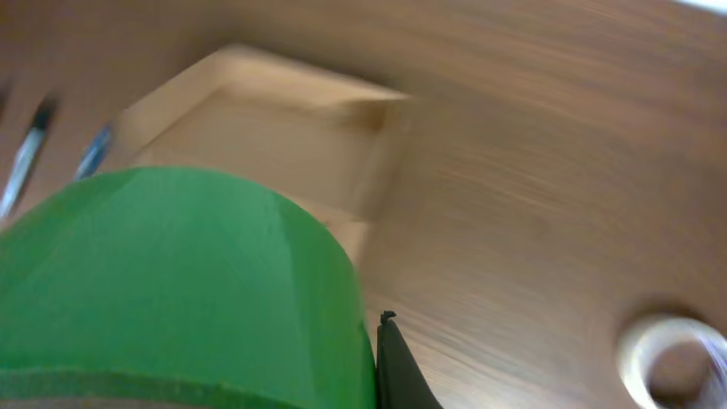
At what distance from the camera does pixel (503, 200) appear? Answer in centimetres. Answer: about 37.3 centimetres
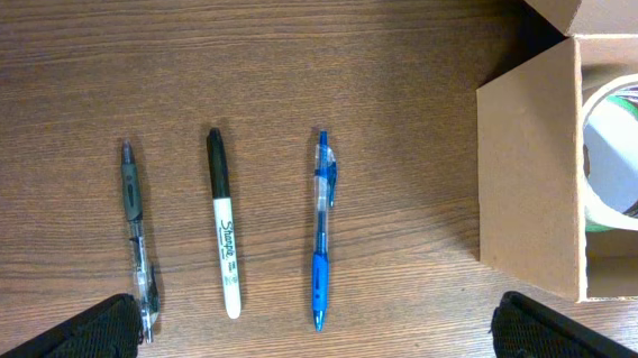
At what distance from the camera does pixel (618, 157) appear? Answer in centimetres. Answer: about 24.7 centimetres
